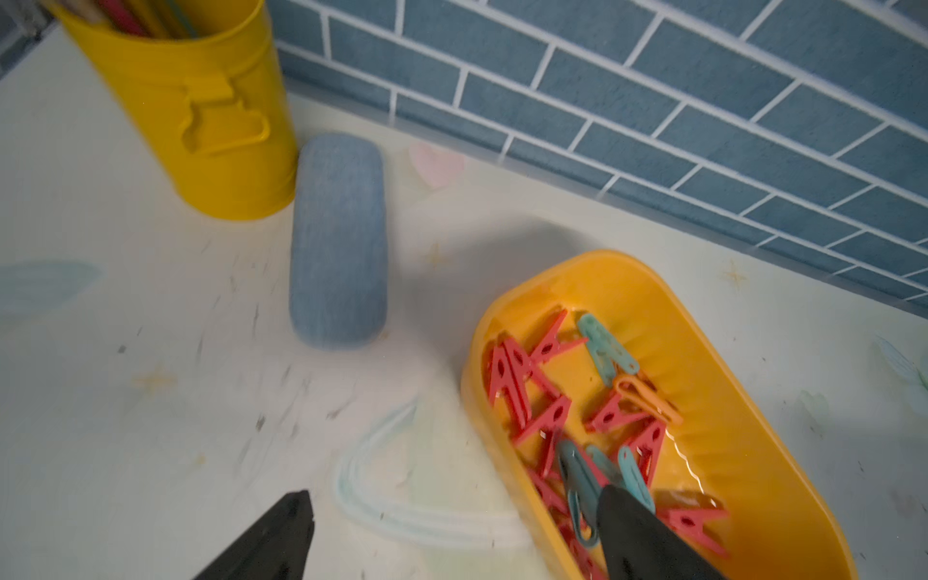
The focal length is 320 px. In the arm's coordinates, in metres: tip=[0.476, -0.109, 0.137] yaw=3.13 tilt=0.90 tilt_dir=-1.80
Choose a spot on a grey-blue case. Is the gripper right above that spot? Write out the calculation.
Grey-blue case: at (339, 240)
Spot straight below the gripper: (401, 475)
Gap right in the picture ≈ -0.054 m
Gap up in the picture ≈ 0.130 m
Picture right, in the arm's axes = (cos(yaw), sin(yaw)) = (cos(3.13), sin(3.13)) = (-1.000, 0.012)
Picture up, in the arm's axes = (-sin(yaw), cos(yaw)) = (-0.012, -1.000)
Move = gap right × picture right + gap up × picture up = -0.054 × (-1.000, 0.012) + 0.130 × (-0.012, -1.000) = (0.052, -0.131) m
Target = tip + move = (0.476, -0.109) + (0.052, -0.131) = (0.528, -0.240) m
Distance to move = √(0.052² + (-0.131)²) = 0.141 m
Lined up (within 0.02 m)? 0.141 ≥ 0.02, so no
